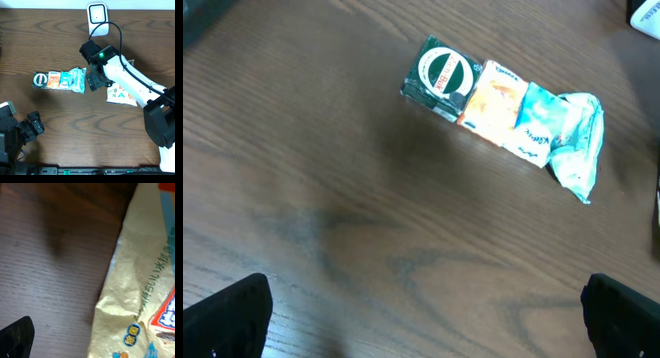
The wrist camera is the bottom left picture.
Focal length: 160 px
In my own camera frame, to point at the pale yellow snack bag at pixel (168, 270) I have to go up.
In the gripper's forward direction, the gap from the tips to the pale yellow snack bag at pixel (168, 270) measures 3 centimeters.
